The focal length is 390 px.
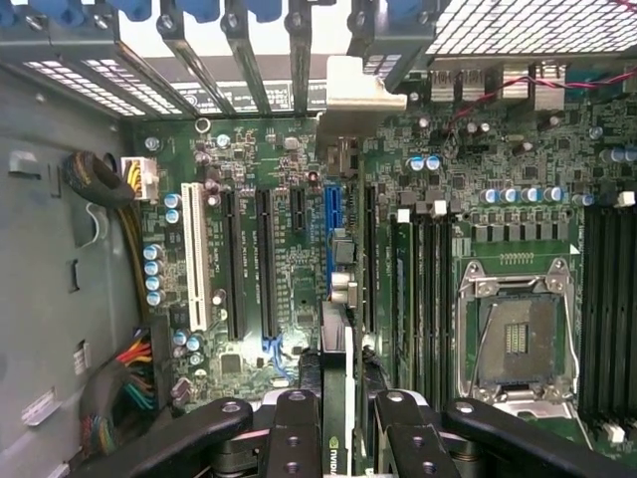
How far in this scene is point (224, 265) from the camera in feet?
0.78

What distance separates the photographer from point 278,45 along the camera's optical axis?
135mm

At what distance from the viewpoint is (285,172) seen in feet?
0.77

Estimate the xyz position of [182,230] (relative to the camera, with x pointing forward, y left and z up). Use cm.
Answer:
(23.3, 8.0, 0.8)

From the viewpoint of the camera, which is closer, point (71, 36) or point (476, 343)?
point (71, 36)

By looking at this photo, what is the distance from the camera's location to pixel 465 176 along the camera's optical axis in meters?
0.24

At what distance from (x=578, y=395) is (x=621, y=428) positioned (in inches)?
1.08

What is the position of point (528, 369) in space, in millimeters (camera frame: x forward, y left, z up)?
(251, -136, -82)

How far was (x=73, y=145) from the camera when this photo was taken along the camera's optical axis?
18.0 centimetres

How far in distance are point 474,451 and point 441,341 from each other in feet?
0.52

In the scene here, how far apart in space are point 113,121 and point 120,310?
0.348ft

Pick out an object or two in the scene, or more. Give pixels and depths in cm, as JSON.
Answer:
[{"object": "gpu", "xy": [336, 343], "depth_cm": 13.5}, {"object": "empty CPU socket", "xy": [518, 340], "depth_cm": 25.1}]

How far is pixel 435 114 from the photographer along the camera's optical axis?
0.769 ft

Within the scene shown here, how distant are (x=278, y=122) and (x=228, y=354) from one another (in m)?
0.14

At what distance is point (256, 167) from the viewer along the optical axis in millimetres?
235

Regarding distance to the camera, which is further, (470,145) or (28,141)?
(470,145)

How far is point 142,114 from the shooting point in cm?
21.4

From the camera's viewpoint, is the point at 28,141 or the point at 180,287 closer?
the point at 28,141
